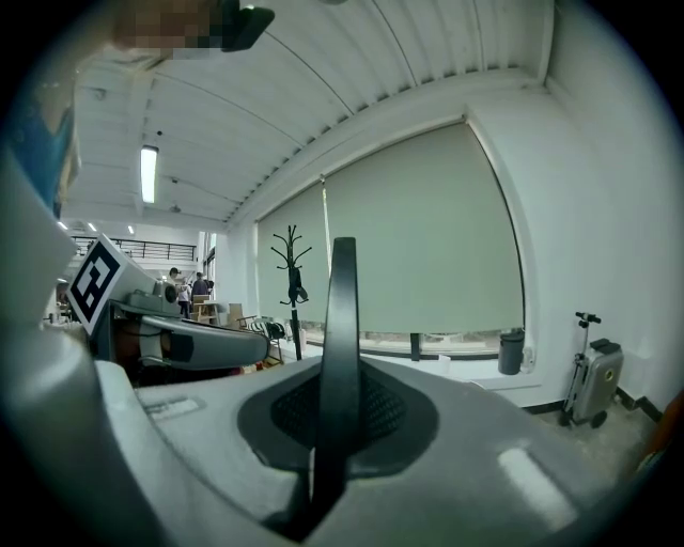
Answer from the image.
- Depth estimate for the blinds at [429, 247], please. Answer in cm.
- Its depth is about 129.7 centimeters.
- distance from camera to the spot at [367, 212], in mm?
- Somewhere near 1643 millimeters.
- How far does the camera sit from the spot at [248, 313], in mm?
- It's about 2640 millimeters away.
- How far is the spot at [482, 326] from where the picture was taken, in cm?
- About 101.6 centimeters.
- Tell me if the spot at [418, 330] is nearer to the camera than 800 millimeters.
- No.
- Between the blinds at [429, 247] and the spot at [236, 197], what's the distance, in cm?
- It's about 324.2 centimeters.
